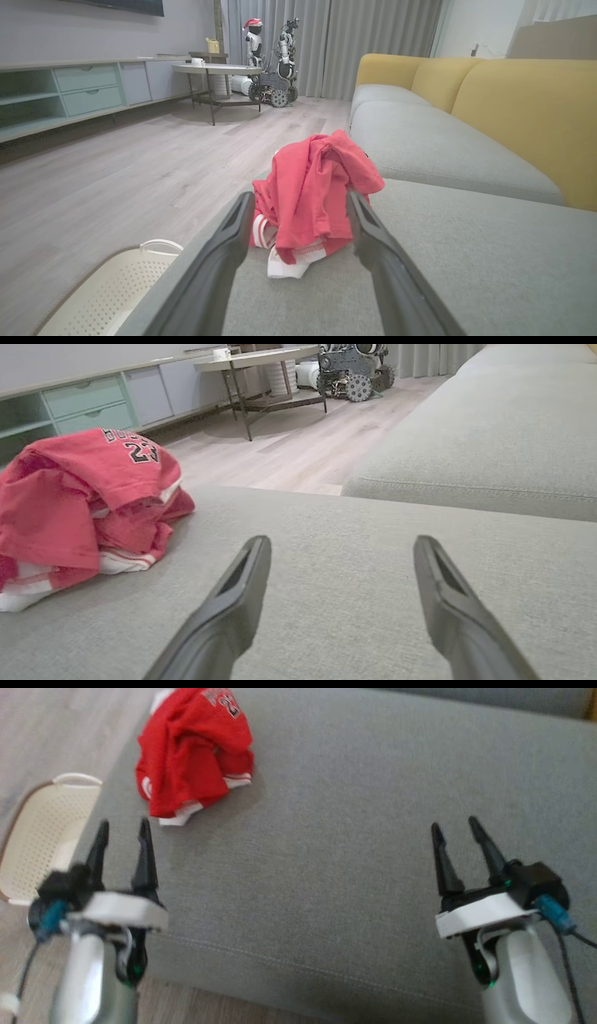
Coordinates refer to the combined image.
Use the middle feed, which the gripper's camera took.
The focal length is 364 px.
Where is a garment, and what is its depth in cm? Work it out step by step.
Pixel: (68, 510)
Endpoints: (33, 442), (79, 583)
Apparent size = sqrt((79 - 33)**2 + (583 - 442)**2) = 148 px
Actual size ~ 13.6 cm
Distance = focal length * actual size / apparent size = 364 * 13.6 / 148 = 33.4 cm
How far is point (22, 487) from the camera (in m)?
0.316
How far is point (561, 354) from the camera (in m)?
1.482
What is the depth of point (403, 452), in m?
0.655
